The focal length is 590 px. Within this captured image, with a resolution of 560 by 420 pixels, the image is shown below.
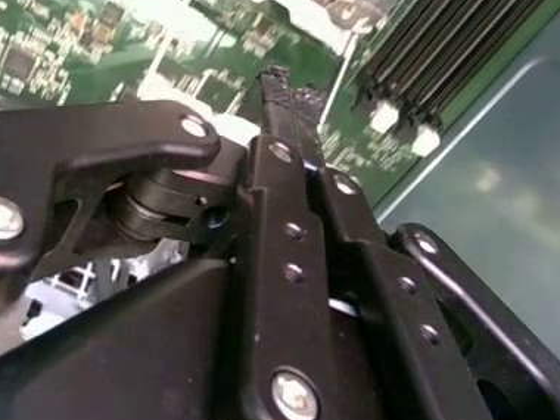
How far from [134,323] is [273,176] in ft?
0.16

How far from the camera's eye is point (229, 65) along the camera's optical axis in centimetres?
22.4

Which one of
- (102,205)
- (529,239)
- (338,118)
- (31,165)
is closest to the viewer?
(31,165)

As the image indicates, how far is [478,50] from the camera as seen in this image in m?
0.22

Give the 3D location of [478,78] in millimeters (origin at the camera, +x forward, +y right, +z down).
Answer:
(229, 76, -51)

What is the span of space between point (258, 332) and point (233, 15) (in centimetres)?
16.6

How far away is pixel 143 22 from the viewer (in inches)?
8.33

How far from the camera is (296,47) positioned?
0.22 m

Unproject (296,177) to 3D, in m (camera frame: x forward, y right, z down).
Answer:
(0.117, 0.003, -0.007)

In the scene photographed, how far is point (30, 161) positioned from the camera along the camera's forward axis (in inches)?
3.14

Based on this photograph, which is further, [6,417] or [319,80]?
[319,80]

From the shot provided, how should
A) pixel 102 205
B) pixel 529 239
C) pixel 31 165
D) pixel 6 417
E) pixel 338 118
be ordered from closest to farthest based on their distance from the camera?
pixel 6 417, pixel 31 165, pixel 102 205, pixel 529 239, pixel 338 118

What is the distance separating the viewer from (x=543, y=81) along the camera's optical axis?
21.3cm

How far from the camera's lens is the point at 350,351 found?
8.8cm

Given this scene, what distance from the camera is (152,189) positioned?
0.11m

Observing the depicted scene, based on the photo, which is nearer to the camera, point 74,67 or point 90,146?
point 90,146

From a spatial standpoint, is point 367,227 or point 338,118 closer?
point 367,227

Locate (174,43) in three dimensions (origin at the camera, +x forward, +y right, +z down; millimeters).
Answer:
(217, -40, -64)

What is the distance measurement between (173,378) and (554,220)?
0.497 feet

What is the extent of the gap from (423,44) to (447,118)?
3.5 cm

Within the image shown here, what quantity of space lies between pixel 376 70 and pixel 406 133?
0.03 metres

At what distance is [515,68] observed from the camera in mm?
226

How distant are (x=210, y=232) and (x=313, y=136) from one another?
0.148 feet
